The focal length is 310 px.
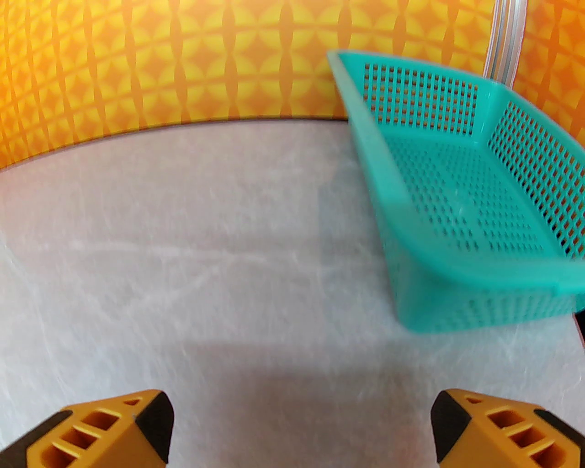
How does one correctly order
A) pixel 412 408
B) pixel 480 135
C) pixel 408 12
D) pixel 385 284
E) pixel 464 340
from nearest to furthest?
1. pixel 412 408
2. pixel 464 340
3. pixel 385 284
4. pixel 408 12
5. pixel 480 135

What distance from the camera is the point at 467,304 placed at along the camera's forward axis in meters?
0.142

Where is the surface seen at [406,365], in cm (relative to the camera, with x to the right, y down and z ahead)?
(6.6, 6.8, 16.3)

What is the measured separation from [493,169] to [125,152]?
0.484 metres

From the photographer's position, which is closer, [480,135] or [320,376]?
[320,376]

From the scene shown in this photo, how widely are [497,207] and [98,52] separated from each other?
57.3cm

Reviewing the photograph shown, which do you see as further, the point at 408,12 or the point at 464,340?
the point at 408,12

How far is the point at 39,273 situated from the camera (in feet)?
0.665

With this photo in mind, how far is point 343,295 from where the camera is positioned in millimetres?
199

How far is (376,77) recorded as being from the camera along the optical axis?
32.5 cm

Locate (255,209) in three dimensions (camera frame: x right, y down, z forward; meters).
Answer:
(-0.033, -0.034, 0.257)

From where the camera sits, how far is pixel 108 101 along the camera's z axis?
36.5 cm

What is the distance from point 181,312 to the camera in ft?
0.616

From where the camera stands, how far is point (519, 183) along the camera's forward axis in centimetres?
29.2

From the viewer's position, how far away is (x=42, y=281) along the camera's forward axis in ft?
0.645

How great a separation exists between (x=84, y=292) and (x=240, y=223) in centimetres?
14.2

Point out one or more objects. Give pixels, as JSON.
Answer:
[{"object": "basket", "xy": [479, 297]}]

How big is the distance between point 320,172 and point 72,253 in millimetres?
250
